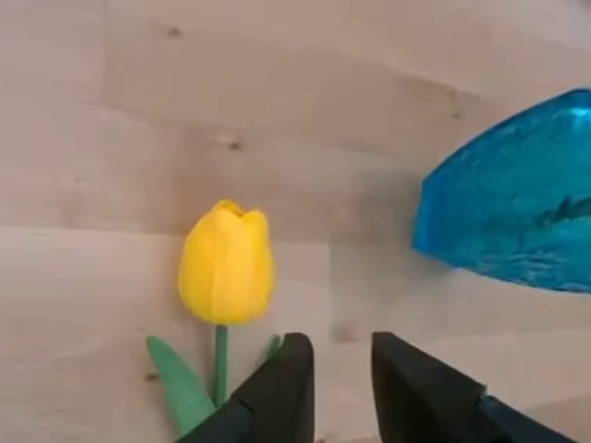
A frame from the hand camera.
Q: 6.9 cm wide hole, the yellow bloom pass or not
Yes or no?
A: Yes.
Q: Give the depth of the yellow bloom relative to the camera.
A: 18.1 cm.
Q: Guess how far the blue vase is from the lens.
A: 19.6 cm.
